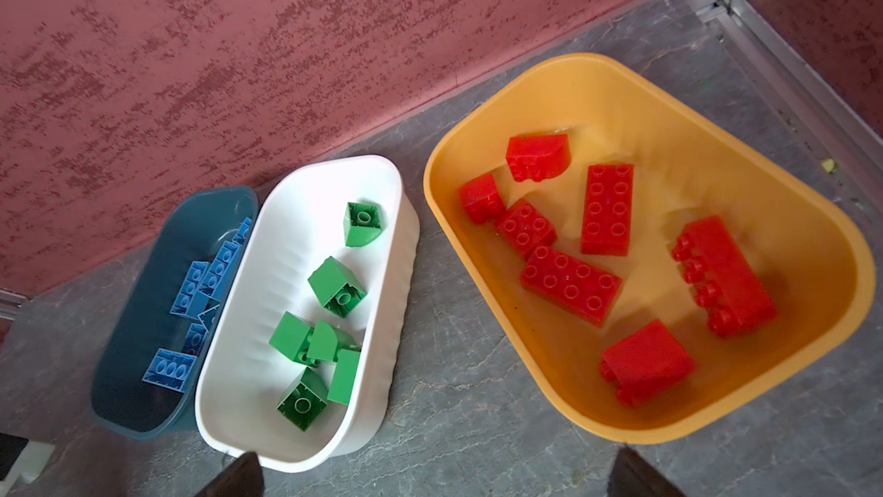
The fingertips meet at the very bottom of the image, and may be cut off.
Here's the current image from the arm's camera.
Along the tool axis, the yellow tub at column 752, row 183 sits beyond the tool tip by 5 in.
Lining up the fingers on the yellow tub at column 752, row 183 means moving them 7 in to the right and 2 in up.
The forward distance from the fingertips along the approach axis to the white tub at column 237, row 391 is 7 in.
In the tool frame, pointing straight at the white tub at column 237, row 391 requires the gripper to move down.
